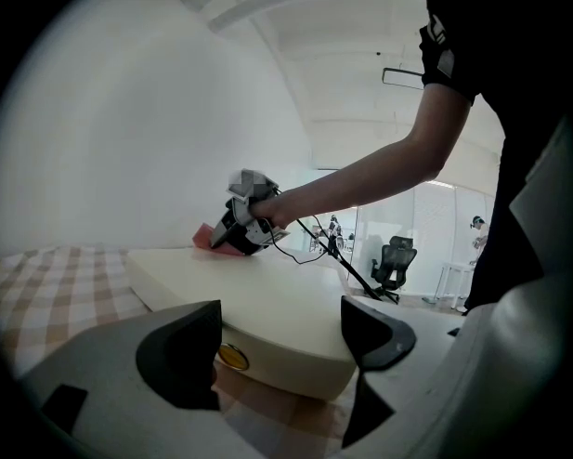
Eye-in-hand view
Query: Which is farther from the spot the photo was taken from, the point at x=208, y=238 or the point at x=229, y=153?
Result: The point at x=229, y=153.
Query: How far away does the point at x=187, y=154 sit from the point where this was shot?
Result: About 18.0 inches.
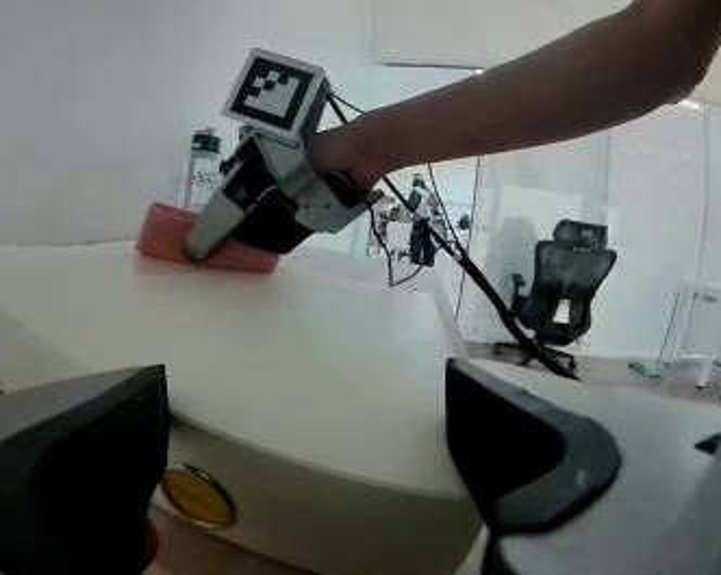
Query: Which is farther from the spot the photo was taken from, the point at x=127, y=126 or the point at x=315, y=393?
Result: The point at x=127, y=126.
Query: How far away does the point at x=246, y=139 sit from the point where this was shot?
Result: About 8.8 inches.
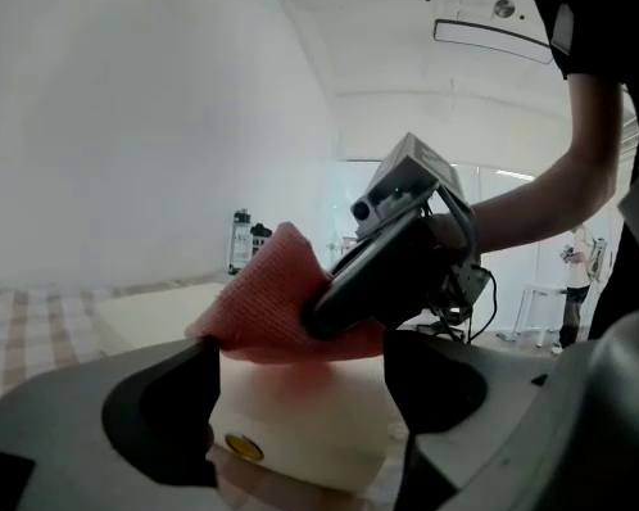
Query: Which is farther from the spot the photo was taken from, the point at x=181, y=207 or the point at x=408, y=84?
Result: The point at x=408, y=84.
Query: How far away does the point at x=357, y=145 sit from the point where this was shot?
Result: About 86.0 inches.
